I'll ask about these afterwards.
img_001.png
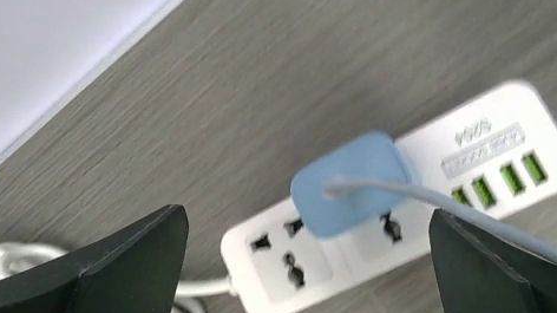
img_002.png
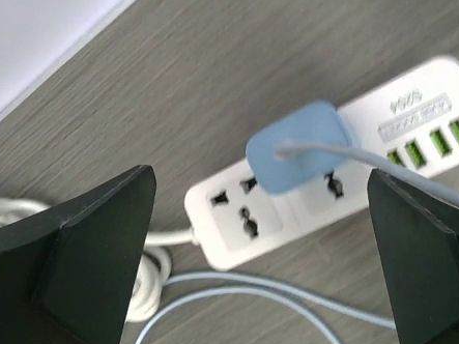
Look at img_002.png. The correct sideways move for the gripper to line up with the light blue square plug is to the right.
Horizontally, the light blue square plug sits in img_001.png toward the right.
